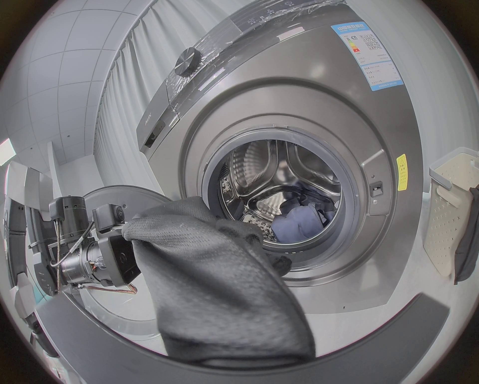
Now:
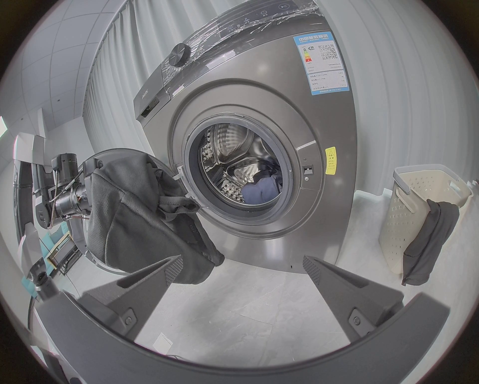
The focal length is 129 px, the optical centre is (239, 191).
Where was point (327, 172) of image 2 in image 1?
[399, 188]
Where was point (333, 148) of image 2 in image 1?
[403, 156]
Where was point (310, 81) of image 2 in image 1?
[366, 74]
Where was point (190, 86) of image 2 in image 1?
[206, 96]
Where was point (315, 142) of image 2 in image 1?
[383, 151]
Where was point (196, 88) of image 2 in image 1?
[215, 98]
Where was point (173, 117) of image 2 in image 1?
[184, 142]
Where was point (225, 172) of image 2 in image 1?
[246, 206]
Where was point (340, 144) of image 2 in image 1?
[408, 150]
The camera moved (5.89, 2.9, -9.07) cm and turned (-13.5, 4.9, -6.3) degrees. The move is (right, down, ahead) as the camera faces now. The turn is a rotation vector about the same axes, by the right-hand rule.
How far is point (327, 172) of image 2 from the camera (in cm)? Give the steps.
Same point in image 1: (399, 188)
Lens distortion: too large to triangulate
Estimated depth ≈ 22.4 cm
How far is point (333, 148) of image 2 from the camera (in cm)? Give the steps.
Same point in image 1: (403, 156)
Lens distortion: too large to triangulate
Estimated depth ≈ 19.8 cm
